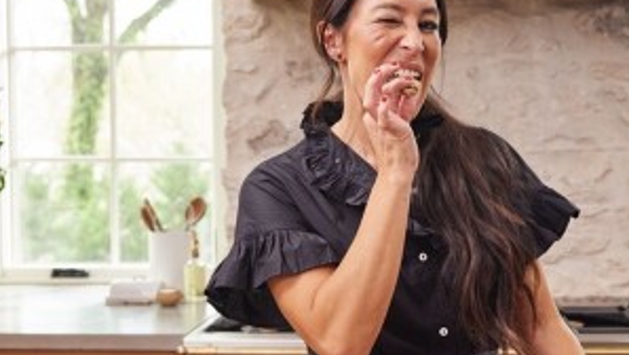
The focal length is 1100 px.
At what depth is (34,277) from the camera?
12.2ft

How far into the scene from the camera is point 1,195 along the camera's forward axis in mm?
3731

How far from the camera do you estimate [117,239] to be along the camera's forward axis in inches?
146

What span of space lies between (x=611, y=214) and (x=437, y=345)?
1578 millimetres

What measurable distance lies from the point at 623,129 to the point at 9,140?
2015 mm

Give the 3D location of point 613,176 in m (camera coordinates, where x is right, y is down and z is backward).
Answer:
(0.90, 0.00, -3.25)

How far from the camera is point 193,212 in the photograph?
11.0 feet

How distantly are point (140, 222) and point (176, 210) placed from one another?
0.13m

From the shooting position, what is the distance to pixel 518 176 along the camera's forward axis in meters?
2.00

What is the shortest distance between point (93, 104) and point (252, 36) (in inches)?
26.5

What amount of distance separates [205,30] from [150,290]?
3.01ft

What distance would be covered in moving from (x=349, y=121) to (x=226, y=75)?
149 cm

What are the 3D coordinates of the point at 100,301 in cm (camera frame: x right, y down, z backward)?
(-63, 37, -331)

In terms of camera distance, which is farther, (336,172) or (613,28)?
(613,28)

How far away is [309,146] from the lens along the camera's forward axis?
192cm

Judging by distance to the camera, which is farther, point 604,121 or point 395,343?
point 604,121

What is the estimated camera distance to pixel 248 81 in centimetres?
338

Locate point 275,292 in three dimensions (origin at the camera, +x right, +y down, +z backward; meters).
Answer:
(-0.06, 0.18, -1.71)

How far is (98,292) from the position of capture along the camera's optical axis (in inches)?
138

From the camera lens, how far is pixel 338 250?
1816mm

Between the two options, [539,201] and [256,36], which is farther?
[256,36]
